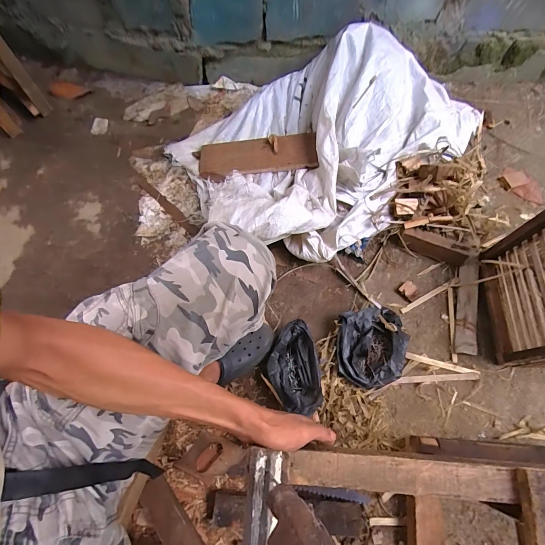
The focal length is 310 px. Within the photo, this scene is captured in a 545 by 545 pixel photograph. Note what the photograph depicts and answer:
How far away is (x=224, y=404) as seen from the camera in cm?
36.7

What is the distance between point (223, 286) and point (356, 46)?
983mm

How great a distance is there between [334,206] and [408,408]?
0.564 m

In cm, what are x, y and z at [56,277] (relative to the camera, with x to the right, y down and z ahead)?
(-63.0, 1.8, 90.6)

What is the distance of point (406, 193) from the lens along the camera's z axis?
926 millimetres

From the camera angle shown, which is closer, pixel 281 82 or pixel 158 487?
pixel 158 487

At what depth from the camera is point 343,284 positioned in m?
0.875

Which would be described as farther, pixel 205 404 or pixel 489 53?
pixel 489 53

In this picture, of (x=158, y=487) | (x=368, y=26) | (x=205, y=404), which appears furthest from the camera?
(x=368, y=26)

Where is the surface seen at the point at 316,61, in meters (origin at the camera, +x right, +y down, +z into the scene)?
(0.147, -0.696, 1.076)

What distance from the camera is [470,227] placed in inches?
35.26

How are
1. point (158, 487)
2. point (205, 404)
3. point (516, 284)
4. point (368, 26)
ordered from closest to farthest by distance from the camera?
point (205, 404), point (158, 487), point (516, 284), point (368, 26)

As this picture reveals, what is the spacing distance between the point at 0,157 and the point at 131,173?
46.0 centimetres

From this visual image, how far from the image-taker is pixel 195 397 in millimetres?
359

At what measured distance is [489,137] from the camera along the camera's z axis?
1.075 m

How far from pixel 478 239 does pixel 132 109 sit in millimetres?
1223

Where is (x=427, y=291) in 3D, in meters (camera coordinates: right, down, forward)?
(0.425, 0.054, 0.847)

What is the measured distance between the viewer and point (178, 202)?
0.999 m

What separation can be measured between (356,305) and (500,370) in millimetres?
379

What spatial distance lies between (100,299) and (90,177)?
858mm

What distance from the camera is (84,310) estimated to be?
1.363ft

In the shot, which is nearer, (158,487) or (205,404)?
(205,404)

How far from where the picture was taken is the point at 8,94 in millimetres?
1059
